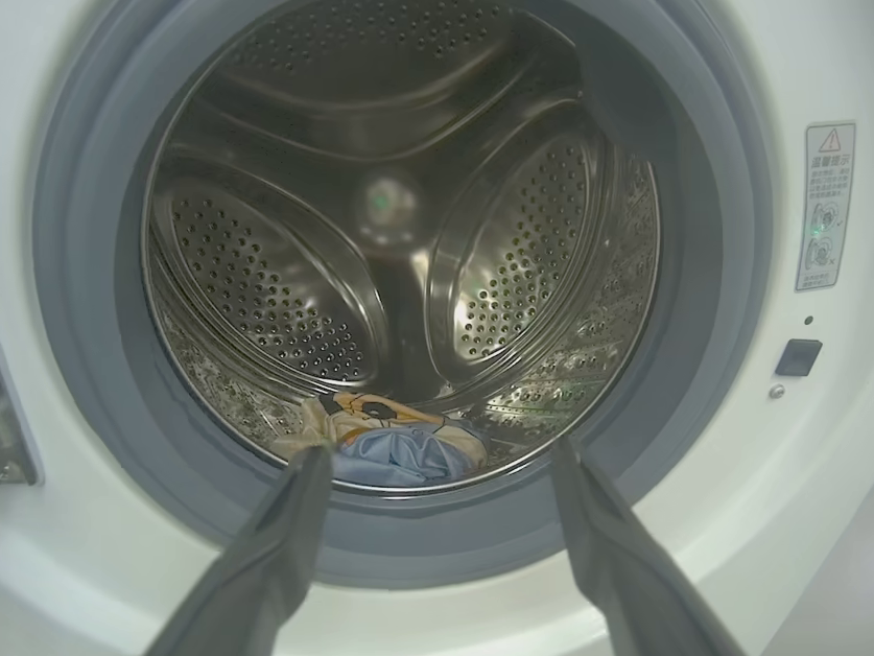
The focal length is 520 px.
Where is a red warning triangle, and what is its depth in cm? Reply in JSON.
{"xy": [830, 141], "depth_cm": 21.7}
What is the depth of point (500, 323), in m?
0.566
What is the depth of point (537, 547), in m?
0.321
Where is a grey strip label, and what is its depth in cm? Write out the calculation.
Pixel: (828, 206)
Edge pixels: (819, 288), (832, 123)
Size in pixels = sqrt((832 - 819)^2 + (288 - 123)^2) = 166 px
Real size: about 7.8 cm
Depth = focal length * real size / size in pixels = 520 * 7.8 / 166 = 24.4 cm
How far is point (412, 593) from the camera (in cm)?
32.3
